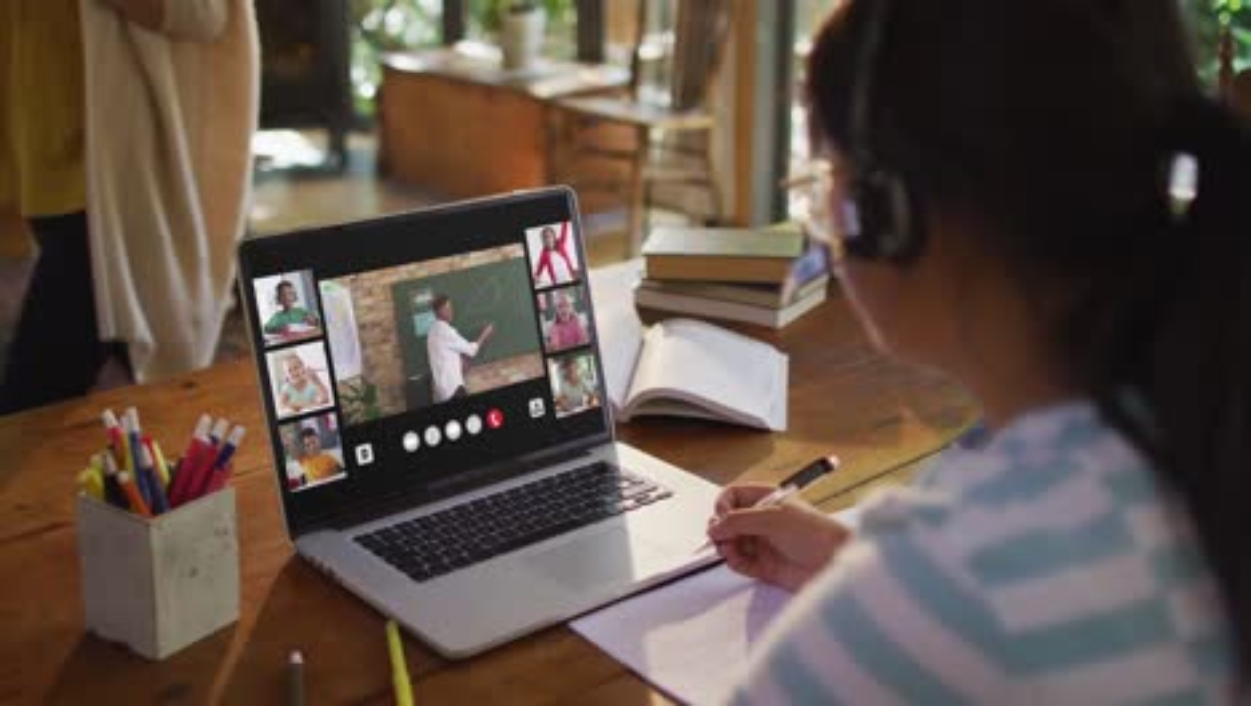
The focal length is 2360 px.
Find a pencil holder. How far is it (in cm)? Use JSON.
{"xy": [159, 573], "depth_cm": 170.4}
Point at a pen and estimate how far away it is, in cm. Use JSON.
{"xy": [792, 485], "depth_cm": 194.0}
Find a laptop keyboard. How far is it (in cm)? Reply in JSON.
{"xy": [509, 520], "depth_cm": 191.1}
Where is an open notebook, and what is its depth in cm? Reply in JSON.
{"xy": [685, 365], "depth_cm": 220.4}
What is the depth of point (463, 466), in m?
1.967
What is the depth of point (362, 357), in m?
1.907
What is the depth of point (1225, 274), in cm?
133.2
